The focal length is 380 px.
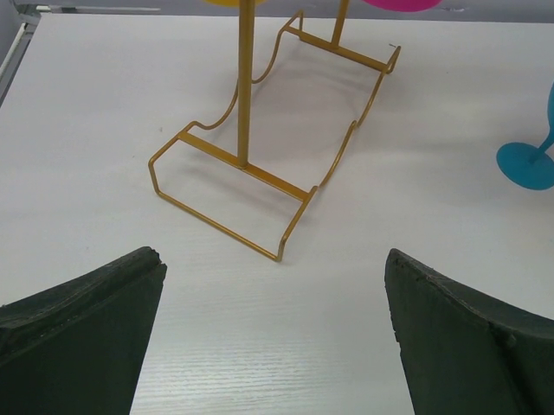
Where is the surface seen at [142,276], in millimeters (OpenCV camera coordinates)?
(-46, 24, 129)

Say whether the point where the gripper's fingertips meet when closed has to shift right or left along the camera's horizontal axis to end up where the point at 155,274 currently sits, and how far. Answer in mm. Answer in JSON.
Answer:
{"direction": "left", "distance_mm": 44}

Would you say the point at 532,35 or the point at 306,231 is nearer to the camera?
the point at 306,231

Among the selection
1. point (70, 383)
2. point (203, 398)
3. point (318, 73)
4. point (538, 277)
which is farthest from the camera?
point (318, 73)

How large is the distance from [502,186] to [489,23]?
35.5 centimetres

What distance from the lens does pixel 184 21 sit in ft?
1.905

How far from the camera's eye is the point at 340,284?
36.1 cm

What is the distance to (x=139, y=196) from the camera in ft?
1.324

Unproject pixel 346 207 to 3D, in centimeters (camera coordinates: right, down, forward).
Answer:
(7.6, 0.1, 40.8)

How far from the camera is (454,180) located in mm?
438

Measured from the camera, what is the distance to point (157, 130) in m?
0.455

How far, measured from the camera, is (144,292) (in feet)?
0.428

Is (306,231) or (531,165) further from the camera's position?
(531,165)

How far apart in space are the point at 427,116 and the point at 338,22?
0.170m

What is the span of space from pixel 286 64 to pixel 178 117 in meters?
0.178

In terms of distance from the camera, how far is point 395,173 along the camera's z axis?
0.438 meters

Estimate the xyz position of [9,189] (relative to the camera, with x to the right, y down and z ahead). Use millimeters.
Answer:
(-285, -19, 400)

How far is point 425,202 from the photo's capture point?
0.418 meters

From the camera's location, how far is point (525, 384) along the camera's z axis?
0.194ft

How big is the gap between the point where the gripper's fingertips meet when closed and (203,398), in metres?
0.213

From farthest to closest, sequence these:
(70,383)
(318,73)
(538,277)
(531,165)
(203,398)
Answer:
(318,73), (531,165), (538,277), (203,398), (70,383)

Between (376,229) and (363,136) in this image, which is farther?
(363,136)

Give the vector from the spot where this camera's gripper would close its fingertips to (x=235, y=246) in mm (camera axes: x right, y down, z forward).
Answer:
(-39, 21, 227)

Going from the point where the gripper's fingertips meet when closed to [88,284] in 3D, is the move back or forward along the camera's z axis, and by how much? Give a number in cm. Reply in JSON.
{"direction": "back", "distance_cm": 4.7}

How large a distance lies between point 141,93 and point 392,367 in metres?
0.431

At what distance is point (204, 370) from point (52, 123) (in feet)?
1.137

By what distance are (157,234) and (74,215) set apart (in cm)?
9.0
